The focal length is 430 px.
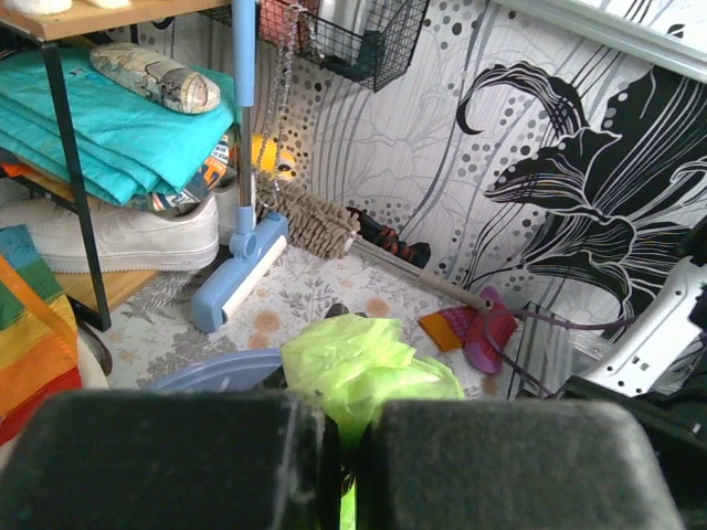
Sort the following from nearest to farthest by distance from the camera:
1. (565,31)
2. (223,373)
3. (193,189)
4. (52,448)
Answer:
(52,448), (223,373), (193,189), (565,31)

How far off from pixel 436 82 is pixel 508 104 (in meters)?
0.118

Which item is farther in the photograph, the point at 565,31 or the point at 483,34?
the point at 483,34

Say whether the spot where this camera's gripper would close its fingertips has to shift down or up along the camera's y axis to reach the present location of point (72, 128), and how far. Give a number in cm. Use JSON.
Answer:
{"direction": "up", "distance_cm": 14.0}

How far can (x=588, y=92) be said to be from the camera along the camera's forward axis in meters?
0.596

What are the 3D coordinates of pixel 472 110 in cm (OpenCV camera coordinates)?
(19.0, -25.6, 68.2)

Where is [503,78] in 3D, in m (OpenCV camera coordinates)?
(0.224, -0.288, 0.637)

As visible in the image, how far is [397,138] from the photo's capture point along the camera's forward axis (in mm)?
767

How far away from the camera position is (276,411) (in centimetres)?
3.7

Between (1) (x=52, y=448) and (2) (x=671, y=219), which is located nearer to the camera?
(1) (x=52, y=448)

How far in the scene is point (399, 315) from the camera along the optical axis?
0.714 metres

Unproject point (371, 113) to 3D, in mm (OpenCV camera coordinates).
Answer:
(33, -282, 762)

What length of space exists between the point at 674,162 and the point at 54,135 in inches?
30.17

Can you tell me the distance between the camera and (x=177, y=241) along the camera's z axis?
1.900ft

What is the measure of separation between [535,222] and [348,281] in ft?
1.108

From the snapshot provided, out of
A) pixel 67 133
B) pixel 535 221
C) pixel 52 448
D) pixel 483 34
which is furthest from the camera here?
pixel 535 221

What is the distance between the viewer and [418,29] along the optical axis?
64.4 cm

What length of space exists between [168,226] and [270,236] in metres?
0.162

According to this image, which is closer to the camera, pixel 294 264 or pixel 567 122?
pixel 567 122

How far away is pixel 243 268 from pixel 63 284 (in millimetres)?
229

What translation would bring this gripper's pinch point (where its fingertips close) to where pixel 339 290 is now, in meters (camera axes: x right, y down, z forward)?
(-0.021, 0.017, 0.572)

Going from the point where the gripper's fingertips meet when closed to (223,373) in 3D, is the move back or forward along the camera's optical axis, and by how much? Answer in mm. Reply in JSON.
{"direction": "forward", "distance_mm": 98}

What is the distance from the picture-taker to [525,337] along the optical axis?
0.750 metres

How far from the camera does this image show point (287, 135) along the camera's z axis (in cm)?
87.0

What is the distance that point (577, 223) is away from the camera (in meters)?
0.707

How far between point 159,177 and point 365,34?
0.366 m

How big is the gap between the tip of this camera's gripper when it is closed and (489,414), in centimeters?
11.7
